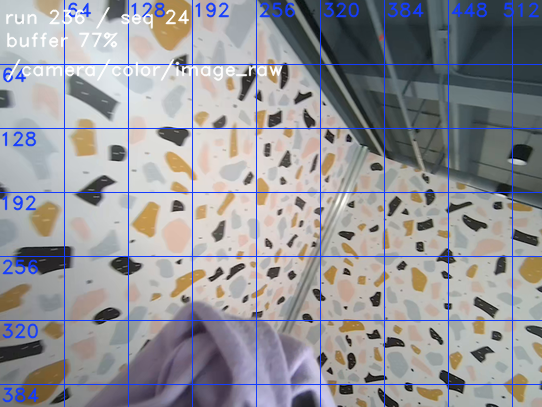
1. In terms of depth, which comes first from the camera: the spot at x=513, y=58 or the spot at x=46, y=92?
The spot at x=46, y=92.
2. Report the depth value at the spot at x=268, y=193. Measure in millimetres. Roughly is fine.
613 mm.
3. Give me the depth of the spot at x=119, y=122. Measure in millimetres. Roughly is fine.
360 mm.
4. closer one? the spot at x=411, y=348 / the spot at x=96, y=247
The spot at x=96, y=247.
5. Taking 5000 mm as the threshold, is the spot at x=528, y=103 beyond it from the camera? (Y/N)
N.
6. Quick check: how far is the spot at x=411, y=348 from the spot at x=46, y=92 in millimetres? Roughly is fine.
841 mm.
